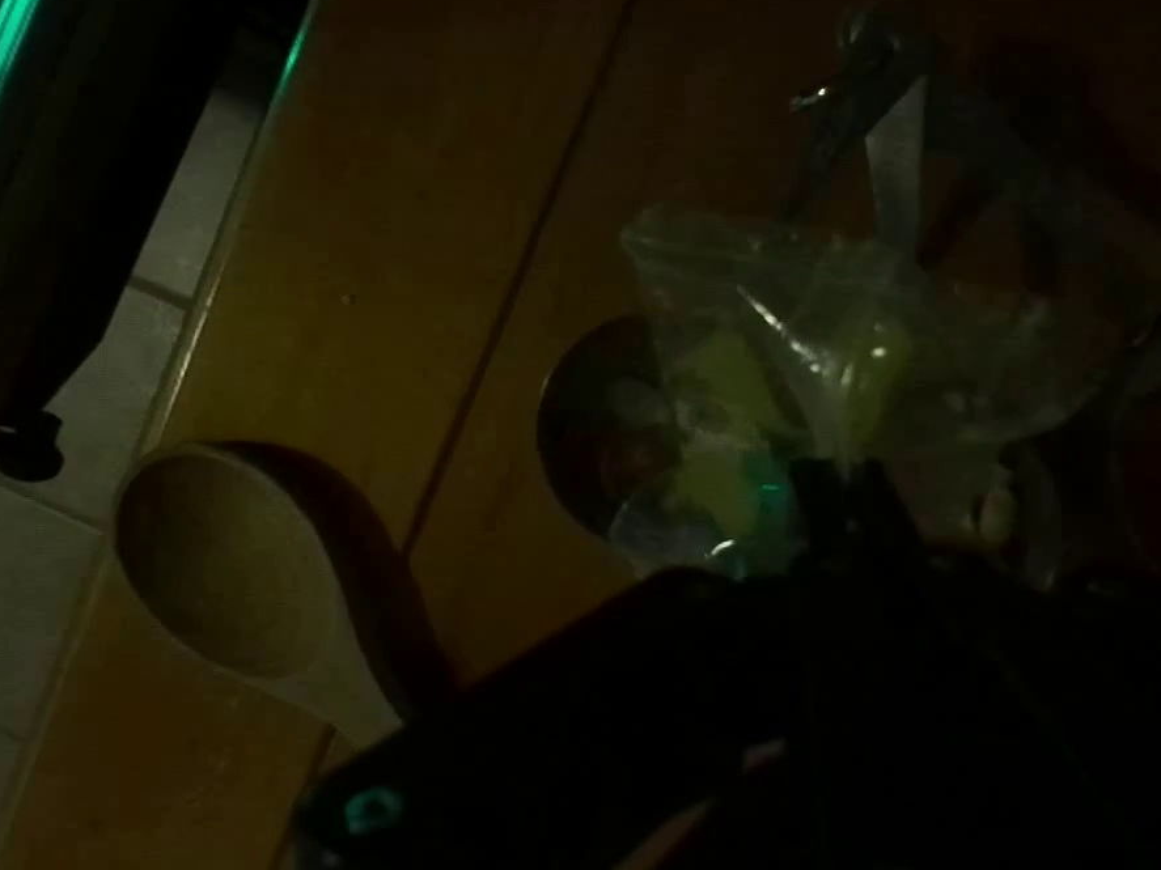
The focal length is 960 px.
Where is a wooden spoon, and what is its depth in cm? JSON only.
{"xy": [219, 544], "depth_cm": 27.7}
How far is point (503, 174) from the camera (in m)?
0.269
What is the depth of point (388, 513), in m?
0.279
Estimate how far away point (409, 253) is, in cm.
27.3
